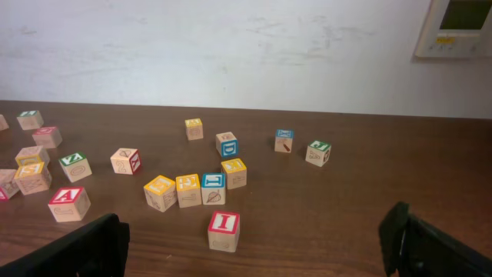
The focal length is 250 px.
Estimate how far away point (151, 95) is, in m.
0.631
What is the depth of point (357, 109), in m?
0.612
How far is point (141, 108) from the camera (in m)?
0.625
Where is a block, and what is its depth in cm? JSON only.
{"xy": [224, 222], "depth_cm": 27.6}
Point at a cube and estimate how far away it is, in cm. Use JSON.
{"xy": [214, 179], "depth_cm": 33.9}
